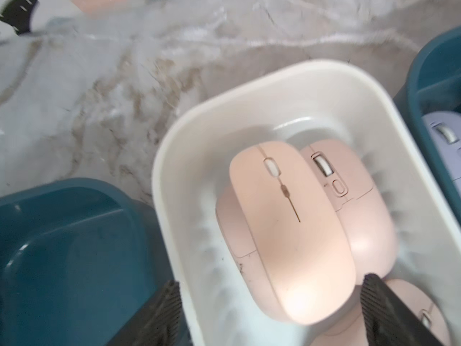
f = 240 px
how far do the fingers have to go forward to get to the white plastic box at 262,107 Still 4.1 inches.
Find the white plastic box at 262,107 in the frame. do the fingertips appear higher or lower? The fingertips are lower in the frame.
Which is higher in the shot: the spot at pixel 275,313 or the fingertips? In the shot, the fingertips appear higher than the spot at pixel 275,313.
